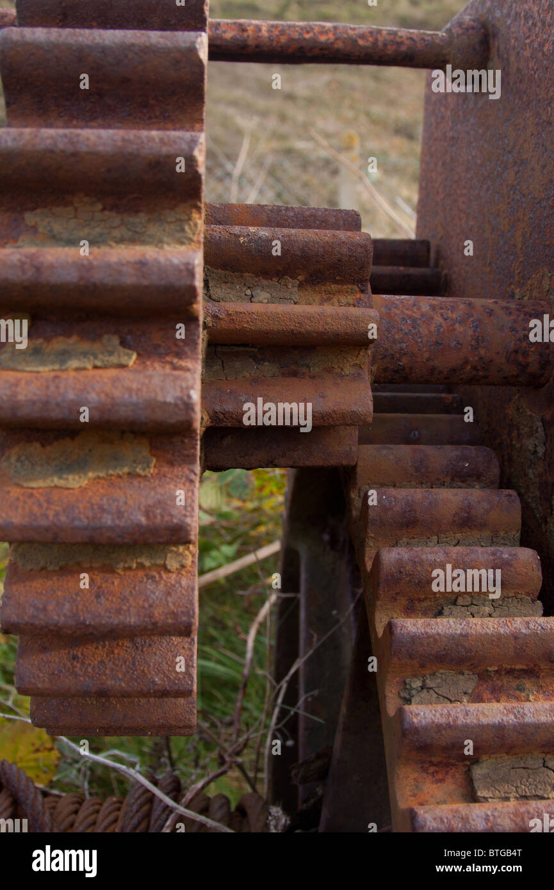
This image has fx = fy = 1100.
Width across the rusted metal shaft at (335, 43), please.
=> About 0.025 meters.
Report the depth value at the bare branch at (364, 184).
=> About 1.409 meters.
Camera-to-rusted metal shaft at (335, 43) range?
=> About 0.723 meters.
